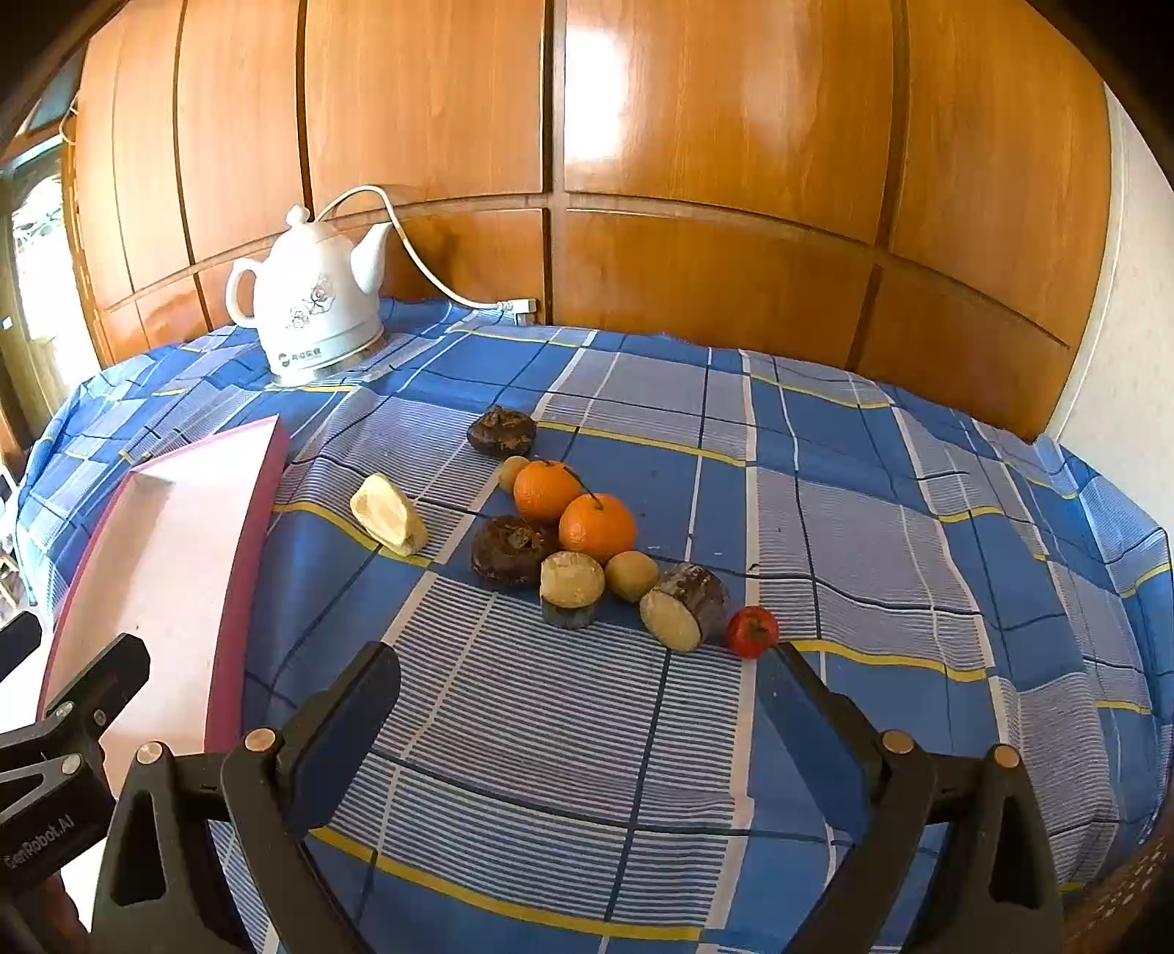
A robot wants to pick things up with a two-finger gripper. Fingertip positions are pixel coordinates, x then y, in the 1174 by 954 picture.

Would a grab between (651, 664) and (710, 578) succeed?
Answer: Yes

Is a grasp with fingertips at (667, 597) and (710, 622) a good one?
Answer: No

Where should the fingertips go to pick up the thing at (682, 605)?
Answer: [[643, 678], [725, 573]]

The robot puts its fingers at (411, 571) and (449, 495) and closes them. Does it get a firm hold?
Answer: No

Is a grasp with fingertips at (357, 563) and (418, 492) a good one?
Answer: Yes

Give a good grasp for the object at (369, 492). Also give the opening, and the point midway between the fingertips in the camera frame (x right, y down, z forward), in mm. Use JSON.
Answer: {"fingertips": [[360, 550], [418, 506]], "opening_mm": 45, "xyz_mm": [-110, 8, 248]}

